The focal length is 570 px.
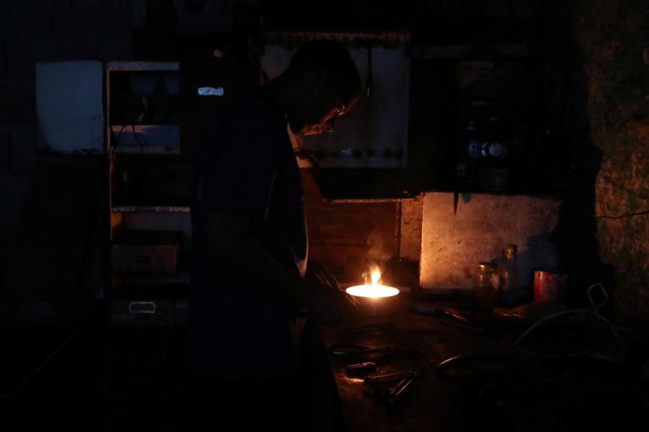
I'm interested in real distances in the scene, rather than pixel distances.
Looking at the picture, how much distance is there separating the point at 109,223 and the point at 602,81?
2.41 m

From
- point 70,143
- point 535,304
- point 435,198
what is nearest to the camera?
point 535,304

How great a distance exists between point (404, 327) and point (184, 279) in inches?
53.3

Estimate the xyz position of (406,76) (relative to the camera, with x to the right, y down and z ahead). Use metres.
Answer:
(0.41, -0.69, 2.83)

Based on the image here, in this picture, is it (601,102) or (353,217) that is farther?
(353,217)

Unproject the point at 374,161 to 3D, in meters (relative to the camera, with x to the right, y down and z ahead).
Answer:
(0.25, -0.27, 2.85)

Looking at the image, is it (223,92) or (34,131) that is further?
(34,131)

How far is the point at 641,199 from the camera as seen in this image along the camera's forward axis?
2078mm

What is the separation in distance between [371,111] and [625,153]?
1.16m

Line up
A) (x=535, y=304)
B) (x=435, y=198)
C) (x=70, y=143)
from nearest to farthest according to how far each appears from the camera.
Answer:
(x=535, y=304) → (x=435, y=198) → (x=70, y=143)

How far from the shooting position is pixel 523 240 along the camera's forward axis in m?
2.61

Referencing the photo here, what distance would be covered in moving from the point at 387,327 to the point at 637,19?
1.45m

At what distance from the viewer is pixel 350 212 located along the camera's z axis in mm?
2982

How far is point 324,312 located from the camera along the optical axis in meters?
1.54

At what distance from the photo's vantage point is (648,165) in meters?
2.03

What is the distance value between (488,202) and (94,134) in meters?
2.12

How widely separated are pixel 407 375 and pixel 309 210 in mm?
1518

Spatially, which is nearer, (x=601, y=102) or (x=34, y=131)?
(x=601, y=102)

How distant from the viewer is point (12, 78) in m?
3.31

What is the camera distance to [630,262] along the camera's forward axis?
214 cm

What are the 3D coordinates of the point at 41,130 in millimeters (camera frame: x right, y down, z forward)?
(-1544, -466, 3115)

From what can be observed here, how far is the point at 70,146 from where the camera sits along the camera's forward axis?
3.13 metres

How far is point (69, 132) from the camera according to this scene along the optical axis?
3.12 metres
